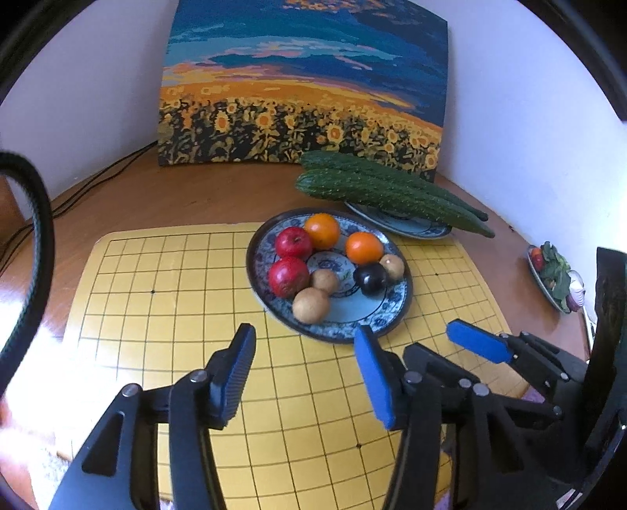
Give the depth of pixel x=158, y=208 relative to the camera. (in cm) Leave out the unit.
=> 24.5
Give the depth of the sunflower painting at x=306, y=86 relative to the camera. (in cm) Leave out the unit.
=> 28.6
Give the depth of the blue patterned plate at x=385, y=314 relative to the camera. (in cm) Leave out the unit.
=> 18.8
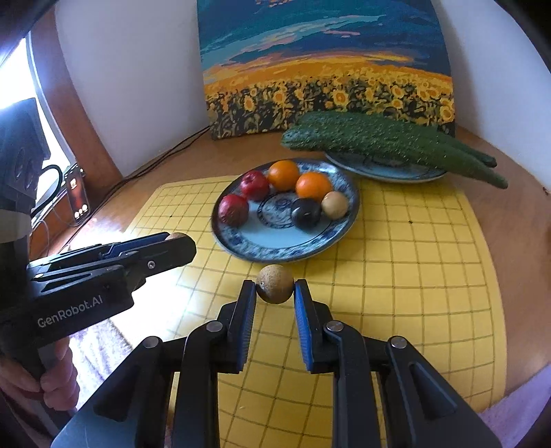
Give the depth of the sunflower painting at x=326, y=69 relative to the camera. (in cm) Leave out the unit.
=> 28.0
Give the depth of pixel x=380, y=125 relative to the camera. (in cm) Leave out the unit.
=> 19.7
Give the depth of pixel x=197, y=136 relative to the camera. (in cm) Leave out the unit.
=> 47.6
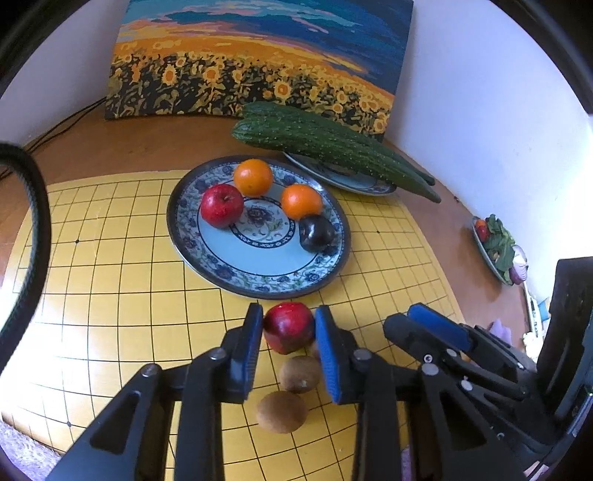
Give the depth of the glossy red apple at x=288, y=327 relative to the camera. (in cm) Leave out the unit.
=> 11.2
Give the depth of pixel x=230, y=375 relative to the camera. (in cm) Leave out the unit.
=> 6.8
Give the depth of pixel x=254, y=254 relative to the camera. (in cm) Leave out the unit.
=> 16.2
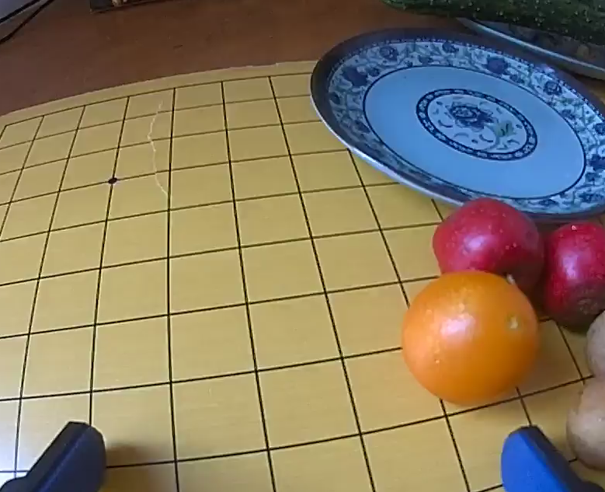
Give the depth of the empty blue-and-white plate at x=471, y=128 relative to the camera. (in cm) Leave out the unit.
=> 19.8
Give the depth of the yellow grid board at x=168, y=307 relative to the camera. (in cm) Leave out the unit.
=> 14.0
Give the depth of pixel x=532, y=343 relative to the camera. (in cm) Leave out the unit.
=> 10.0
